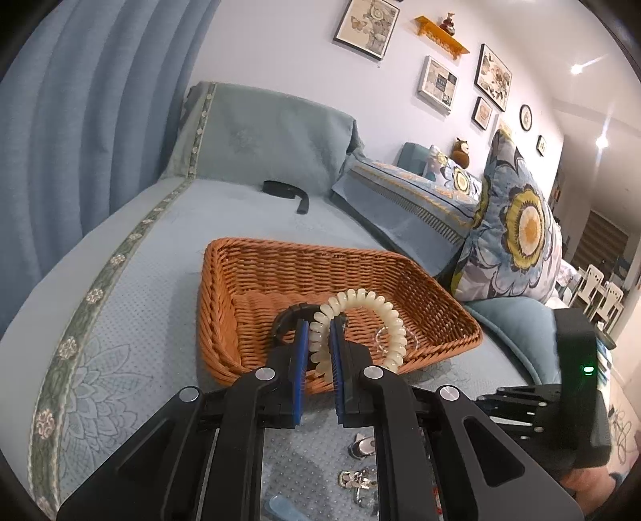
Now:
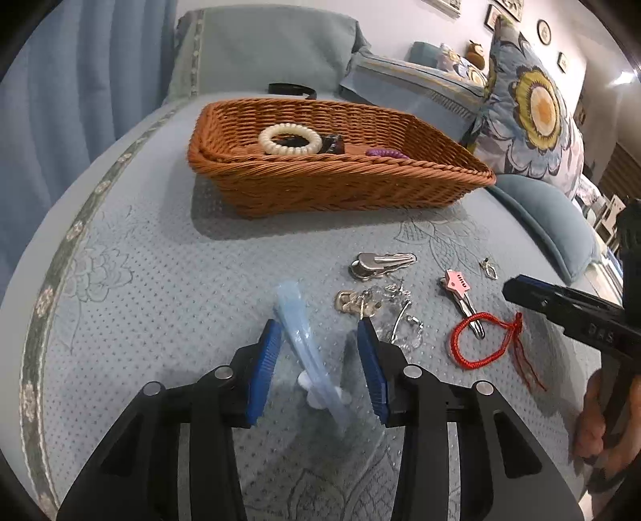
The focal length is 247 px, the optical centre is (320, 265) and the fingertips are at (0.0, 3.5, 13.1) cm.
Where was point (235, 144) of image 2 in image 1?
[235, 289]
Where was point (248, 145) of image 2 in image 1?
[248, 291]
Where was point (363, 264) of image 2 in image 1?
[360, 449]
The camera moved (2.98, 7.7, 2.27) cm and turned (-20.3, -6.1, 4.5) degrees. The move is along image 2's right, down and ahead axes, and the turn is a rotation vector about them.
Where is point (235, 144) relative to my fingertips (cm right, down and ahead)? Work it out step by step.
Same point in image 1: (235, 289)
Lens distortion: too large to triangulate
Depth ≈ 25.2 cm
Right of the camera ≈ -9.9 cm
Down from the camera ≈ -14.0 cm
Offset = (right, down, depth) − fingertips = (-9.9, -14.0, 25.2) − (0.0, 3.5, 13.1) = (-9.9, -17.5, 12.1) cm
If I closed now, would that point be between the fingertips? no
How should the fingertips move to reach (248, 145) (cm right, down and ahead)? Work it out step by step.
Same point in image 1: (248, 291)
Lens distortion: too large to triangulate
Depth ≈ 26.1 cm
Right of the camera ≈ -8.5 cm
Down from the camera ≈ -14.2 cm
Offset = (right, down, depth) − fingertips = (-8.5, -14.2, 26.1) − (0.0, 3.5, 13.1) = (-8.5, -17.7, 13.0) cm
If I closed now, would that point be between the fingertips? no
